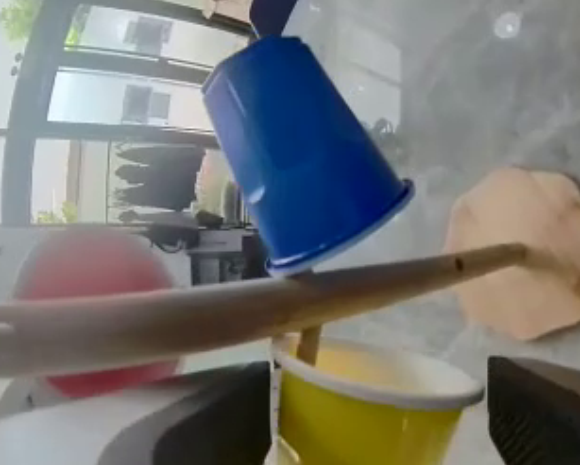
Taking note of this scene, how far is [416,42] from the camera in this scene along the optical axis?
0.298m

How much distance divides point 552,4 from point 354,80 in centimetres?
31.2

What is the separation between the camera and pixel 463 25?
232 mm

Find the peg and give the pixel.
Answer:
(307, 346)

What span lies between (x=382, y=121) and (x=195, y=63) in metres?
3.807

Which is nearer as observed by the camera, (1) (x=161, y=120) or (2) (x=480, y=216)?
(2) (x=480, y=216)

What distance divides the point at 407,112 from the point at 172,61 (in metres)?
3.853

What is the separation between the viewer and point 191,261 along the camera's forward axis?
306.4 centimetres

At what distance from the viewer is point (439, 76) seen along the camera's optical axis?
0.270 m

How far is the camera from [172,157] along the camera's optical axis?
289.4 centimetres

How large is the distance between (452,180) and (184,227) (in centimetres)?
291.6

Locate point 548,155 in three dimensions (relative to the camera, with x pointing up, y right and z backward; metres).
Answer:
(0.066, 0.210, -0.167)

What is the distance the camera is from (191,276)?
10.063 feet

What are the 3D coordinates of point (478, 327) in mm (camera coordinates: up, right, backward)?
(-101, 184, -236)

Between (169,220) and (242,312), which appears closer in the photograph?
(242,312)

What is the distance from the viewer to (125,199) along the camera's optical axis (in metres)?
2.826

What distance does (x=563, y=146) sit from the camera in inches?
6.05

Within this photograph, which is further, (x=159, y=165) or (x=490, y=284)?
(x=159, y=165)
